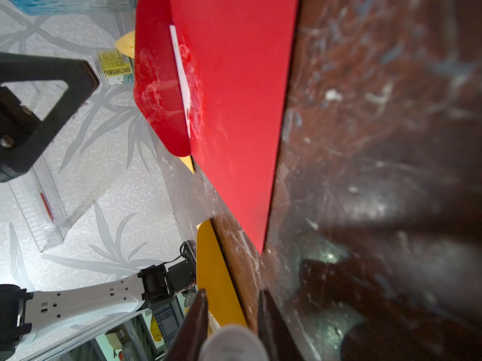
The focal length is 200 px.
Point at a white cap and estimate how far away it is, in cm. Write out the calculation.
Position in the image: (233, 344)
Endpoints: (204, 342), (261, 342)
Size in pixels = 261 − 204 = 57 px
Actual size ≈ 1.8 cm
Depth = focal length × actual size / size in pixels = 200 × 1.8 / 57 = 6.3 cm
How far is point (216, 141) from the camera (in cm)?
11.9
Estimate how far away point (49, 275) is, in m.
0.689
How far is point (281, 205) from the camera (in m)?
0.082
